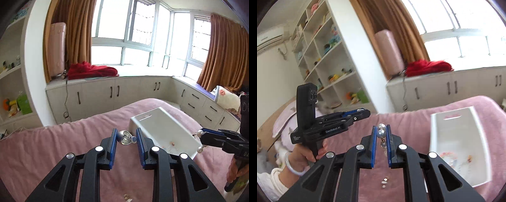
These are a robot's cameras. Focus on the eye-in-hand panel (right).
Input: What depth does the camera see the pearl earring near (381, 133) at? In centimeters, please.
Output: It's roughly 10.4 centimeters from the lens.
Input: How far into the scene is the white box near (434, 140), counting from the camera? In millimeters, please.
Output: Around 247 millimeters.
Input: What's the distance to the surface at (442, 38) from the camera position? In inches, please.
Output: 39.8 inches or so.
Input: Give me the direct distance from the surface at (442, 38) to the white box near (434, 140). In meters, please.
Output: Close to 1.489 meters.
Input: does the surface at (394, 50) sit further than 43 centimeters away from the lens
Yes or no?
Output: Yes
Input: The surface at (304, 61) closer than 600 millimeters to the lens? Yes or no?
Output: No
